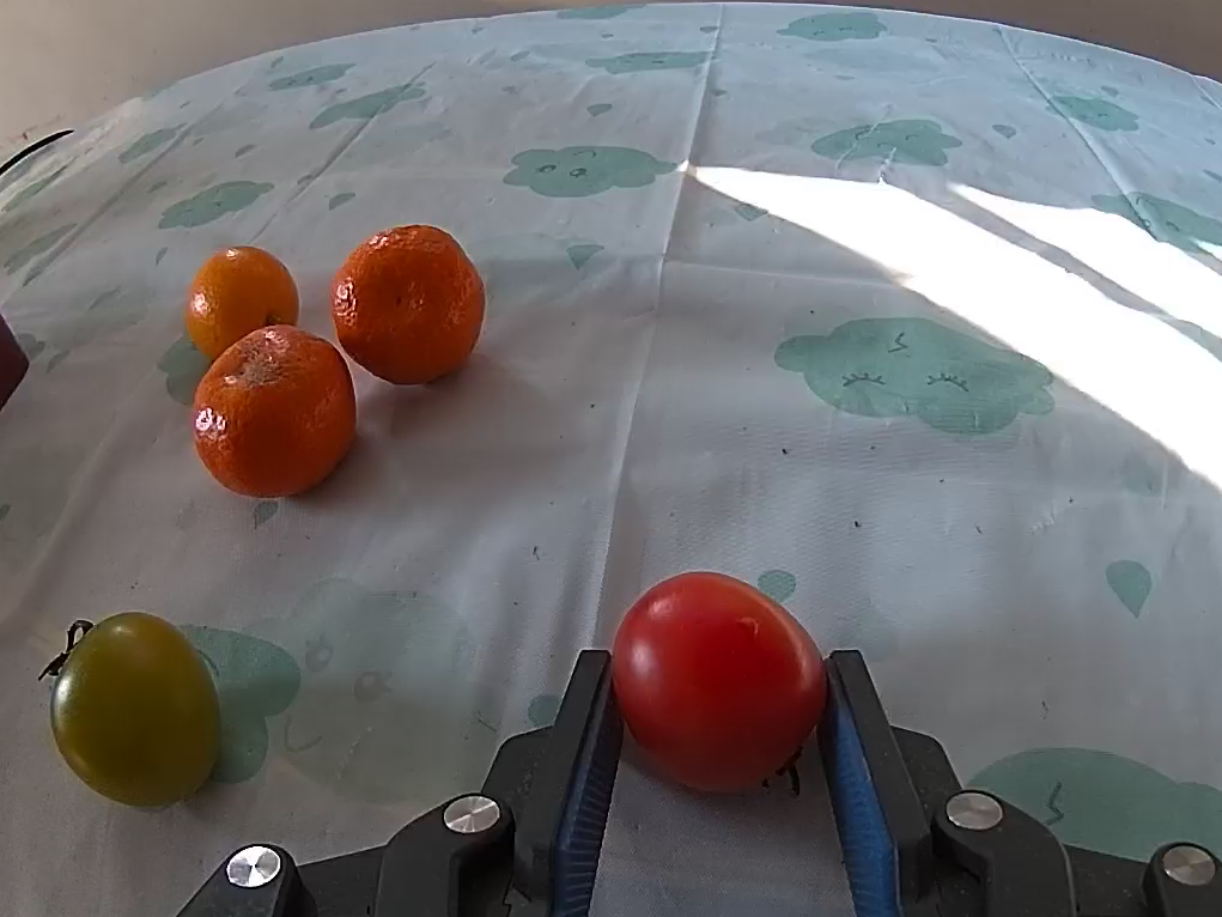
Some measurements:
[request] Which horizontal direction in the frame leads the cloth at pixel x=1140, y=345 to the red tomato at pixel x=721, y=680?
[reply] Left
[request] Ignoring left and right, is the red tomato at pixel x=721, y=680 up or down from the cloth at pixel x=1140, y=345 in the picture?
[reply] Down
[request] In camera depth, does carrying the red tomato at pixel x=721, y=680 to the cloth at pixel x=1140, y=345 take it farther from the lens or closer to the lens?
[reply] Farther
[request] Would the red tomato at pixel x=721, y=680 turn out too wide for fingers spreading to 10 mm? Return a boolean.
[reply] True
